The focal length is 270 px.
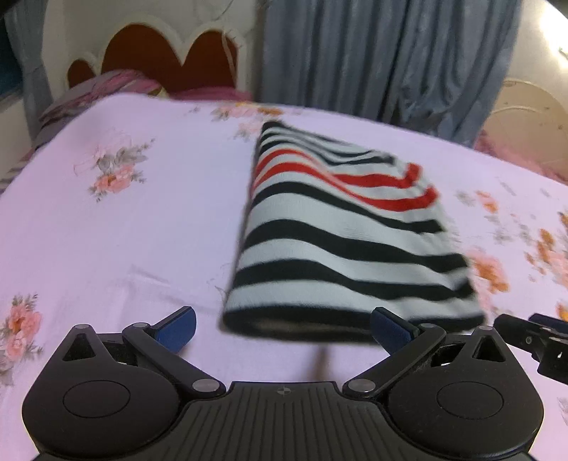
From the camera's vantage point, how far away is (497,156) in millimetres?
1271

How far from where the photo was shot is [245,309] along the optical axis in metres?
0.176

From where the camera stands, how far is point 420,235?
235 millimetres

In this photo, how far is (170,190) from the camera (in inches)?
11.75

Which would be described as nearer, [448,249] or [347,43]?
[448,249]

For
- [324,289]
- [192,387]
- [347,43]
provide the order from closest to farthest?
[192,387]
[324,289]
[347,43]

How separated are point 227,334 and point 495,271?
0.326 meters

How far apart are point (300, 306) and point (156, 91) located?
1.529m

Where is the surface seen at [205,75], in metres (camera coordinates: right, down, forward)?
(-0.482, -1.040, 1.328)

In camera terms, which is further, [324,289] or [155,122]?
[155,122]

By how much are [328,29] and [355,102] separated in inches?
18.85

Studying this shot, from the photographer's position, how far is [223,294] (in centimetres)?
21.6

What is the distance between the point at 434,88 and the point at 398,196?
144.9 centimetres

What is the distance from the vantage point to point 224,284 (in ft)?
0.730

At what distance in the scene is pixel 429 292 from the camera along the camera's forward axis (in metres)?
0.194

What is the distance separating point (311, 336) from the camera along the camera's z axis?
0.202 meters

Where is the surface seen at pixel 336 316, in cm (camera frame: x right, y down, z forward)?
(3.5, 4.8, 17.1)

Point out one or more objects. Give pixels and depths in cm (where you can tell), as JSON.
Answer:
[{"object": "small striped knit garment", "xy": [340, 234]}, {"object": "purple pillow", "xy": [102, 89], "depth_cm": 87.5}, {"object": "floral bed sheet", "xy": [116, 227], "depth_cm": 24.9}]
